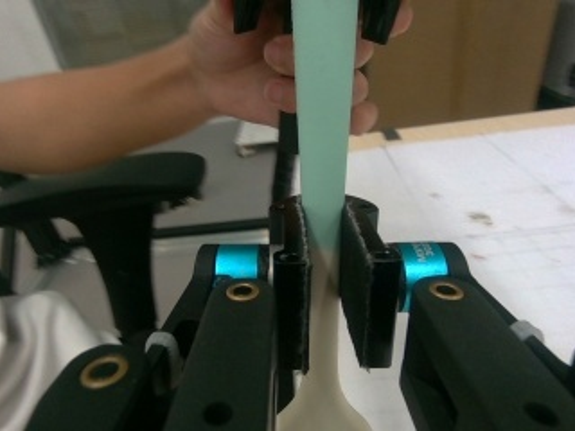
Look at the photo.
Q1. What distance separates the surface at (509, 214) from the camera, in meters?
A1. I'd estimate 0.350 m.

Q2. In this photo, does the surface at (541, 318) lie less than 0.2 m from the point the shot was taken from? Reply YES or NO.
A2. NO

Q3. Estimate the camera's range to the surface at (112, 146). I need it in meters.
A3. 0.325 m.

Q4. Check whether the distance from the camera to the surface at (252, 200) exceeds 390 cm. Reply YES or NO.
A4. NO

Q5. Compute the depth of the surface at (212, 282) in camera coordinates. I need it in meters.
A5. I'd estimate 0.083 m.

